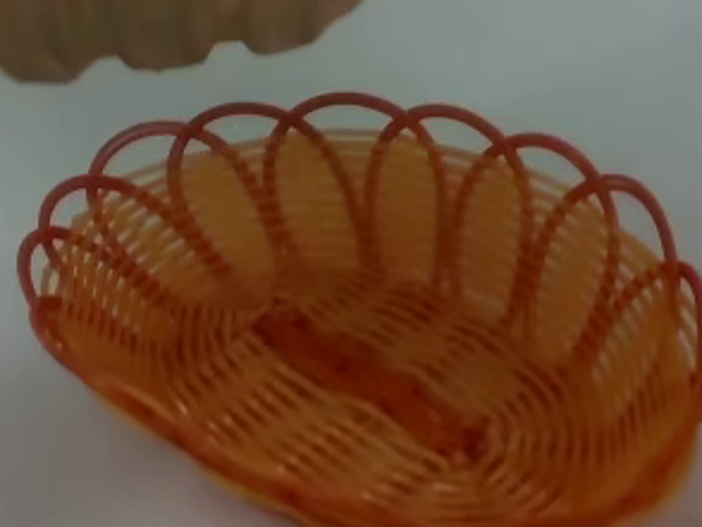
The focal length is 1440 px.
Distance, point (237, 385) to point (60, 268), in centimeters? I get 5.7 centimeters.
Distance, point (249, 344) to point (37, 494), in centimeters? I get 6.8 centimeters.
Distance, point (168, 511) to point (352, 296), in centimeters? I get 8.3 centimeters.
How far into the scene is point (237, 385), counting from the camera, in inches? Roughly 15.1 inches from the viewpoint.
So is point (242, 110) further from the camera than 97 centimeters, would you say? Nope.
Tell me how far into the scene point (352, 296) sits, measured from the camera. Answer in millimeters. About 411 millimeters.
